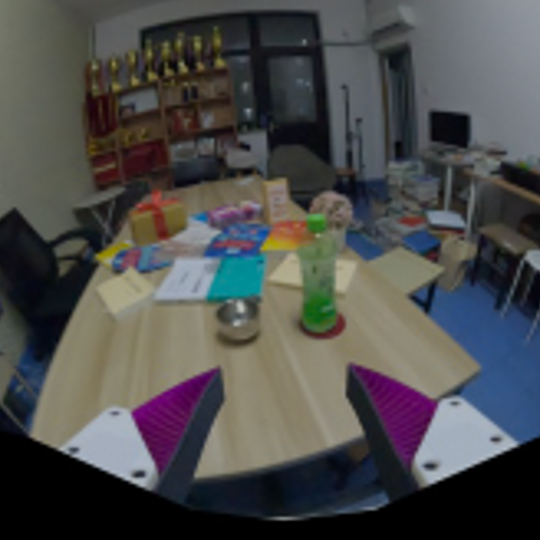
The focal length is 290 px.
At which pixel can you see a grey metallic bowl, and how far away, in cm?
[238, 317], 55.8 cm

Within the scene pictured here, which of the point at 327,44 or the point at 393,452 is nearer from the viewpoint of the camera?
the point at 393,452

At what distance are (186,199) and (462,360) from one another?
1.44 m

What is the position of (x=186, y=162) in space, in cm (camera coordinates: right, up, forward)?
(-75.7, 94.1, 236.0)

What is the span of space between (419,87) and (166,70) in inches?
104.87

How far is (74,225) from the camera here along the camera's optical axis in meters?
2.17

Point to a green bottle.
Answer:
[321, 291]

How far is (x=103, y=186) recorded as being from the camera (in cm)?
270.1

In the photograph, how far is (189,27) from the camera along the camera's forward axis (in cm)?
219.3

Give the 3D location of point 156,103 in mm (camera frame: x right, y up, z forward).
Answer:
(-1234, 1741, 2504)

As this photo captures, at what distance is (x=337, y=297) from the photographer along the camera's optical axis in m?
0.59

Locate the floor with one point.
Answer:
(525, 360)

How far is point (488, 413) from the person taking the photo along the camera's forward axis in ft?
2.83

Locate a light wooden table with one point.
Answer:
(228,386)

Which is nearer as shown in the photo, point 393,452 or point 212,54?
point 393,452

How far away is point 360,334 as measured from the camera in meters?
0.48

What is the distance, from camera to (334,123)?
3109mm

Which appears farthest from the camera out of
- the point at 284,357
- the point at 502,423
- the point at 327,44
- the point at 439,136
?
the point at 327,44

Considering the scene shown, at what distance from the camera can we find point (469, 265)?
6.064ft

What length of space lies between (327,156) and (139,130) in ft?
7.31

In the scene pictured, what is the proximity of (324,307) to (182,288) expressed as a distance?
0.36m
